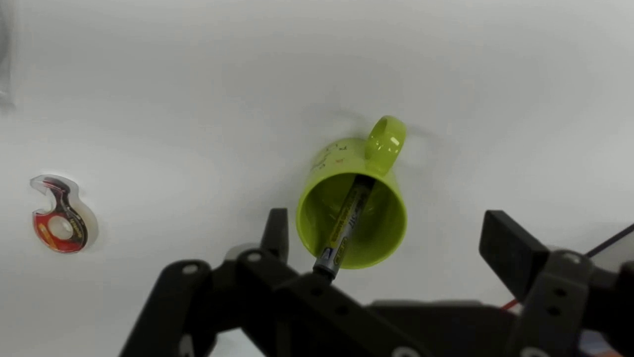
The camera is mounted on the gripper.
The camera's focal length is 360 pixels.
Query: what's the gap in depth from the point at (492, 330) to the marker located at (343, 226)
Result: Along the optical axis, the marker located at (343, 226) is offset behind the point at (492, 330) by 20.8 centimeters.
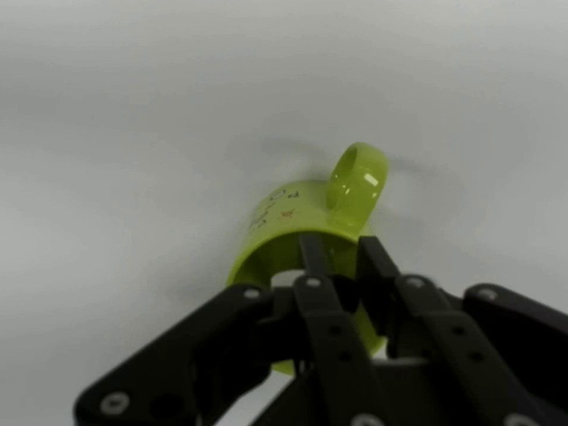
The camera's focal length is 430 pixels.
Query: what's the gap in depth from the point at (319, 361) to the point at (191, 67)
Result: Along the optical axis, the point at (191, 67) is offset behind the point at (319, 361) by 18.6 centimeters.
